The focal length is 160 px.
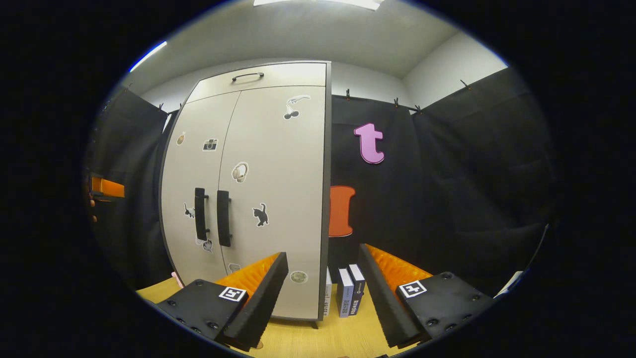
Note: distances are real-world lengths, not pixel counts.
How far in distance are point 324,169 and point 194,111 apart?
2.034ft

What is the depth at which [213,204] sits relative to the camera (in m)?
0.416

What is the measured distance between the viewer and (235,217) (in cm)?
42.2

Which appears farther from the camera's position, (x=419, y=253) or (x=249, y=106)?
(x=419, y=253)

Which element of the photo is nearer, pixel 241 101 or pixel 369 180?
pixel 241 101

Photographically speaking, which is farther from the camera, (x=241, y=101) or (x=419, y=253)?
(x=419, y=253)

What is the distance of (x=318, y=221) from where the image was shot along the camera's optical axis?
0.429m

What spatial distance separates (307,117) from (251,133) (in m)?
0.190

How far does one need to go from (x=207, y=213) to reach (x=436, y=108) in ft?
5.786

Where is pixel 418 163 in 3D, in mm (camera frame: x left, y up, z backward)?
(-852, 188, -1157)

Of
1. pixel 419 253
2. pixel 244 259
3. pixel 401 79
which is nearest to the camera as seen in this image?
pixel 244 259

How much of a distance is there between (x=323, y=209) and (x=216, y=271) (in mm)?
455

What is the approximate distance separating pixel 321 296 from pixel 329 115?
2.239 ft

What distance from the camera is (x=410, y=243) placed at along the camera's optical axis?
1048 millimetres

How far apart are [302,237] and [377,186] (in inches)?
32.46

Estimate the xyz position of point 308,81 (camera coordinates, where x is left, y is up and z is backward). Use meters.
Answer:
(0.038, 0.439, -0.492)

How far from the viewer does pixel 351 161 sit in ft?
3.598

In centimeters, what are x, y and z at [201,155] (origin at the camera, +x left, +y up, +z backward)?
(40.1, 10.4, -42.9)

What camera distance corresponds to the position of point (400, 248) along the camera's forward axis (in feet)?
3.397

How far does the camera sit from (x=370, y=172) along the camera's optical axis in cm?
109.9

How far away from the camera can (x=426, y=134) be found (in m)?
1.140

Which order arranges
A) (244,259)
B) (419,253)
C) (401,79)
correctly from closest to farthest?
(244,259) < (419,253) < (401,79)

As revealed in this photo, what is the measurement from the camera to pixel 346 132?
3.718ft
